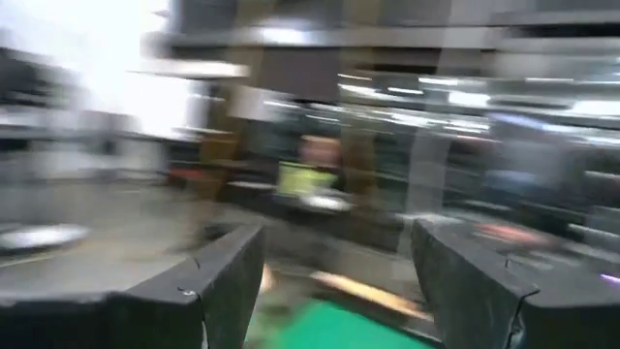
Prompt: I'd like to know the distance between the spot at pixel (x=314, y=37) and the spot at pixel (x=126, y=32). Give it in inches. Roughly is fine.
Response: 104in

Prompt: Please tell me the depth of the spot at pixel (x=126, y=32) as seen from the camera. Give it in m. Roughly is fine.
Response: 4.19m

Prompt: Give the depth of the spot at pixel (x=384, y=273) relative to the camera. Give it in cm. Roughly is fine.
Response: 307cm

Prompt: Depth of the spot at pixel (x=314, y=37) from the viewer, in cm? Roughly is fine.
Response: 353cm

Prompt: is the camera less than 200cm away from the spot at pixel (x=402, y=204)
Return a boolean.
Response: false

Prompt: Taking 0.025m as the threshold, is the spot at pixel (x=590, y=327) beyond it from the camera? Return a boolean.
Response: true

